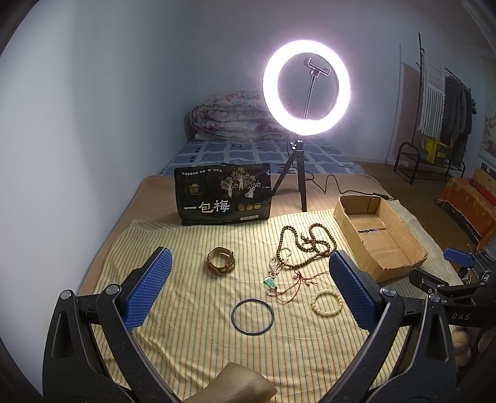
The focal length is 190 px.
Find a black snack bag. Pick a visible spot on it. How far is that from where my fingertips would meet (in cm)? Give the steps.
Where the fingertips would meet: pixel (248, 245), depth ≈ 13.1 cm
Black snack bag: pixel (212, 195), depth ≈ 45.1 cm
Ahead = object depth − fingertip depth = 45.1 − 13.1 = 32.0 cm
Right of the fingertips ≈ -8.5 cm
Down from the fingertips ≈ -3.6 cm
Straight-line distance = √(ahead² + right² + down²) = √(32.0² + (-8.5)² + (-3.6)²) = 33.3 cm
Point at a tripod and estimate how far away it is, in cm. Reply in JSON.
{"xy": [298, 154], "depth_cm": 50.6}
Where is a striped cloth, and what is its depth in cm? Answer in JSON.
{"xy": [188, 338], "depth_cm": 23.0}
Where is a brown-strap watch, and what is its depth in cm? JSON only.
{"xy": [228, 267], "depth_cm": 34.4}
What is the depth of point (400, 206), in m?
0.535
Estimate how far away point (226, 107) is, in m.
1.123
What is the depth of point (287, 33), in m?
1.172
